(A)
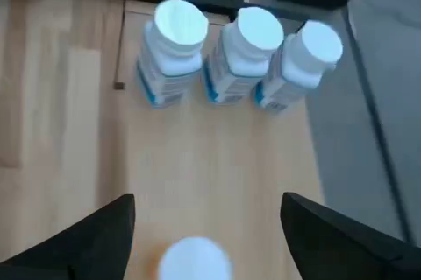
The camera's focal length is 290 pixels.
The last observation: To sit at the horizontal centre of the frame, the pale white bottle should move left.
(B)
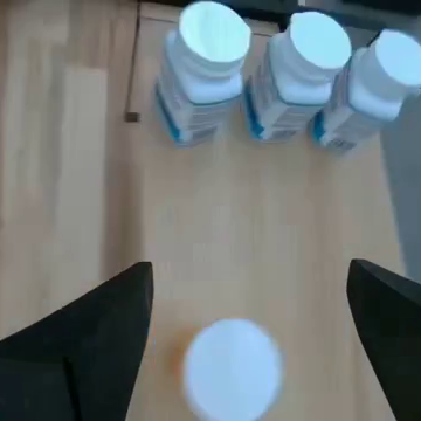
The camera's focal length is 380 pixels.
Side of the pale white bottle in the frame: right.
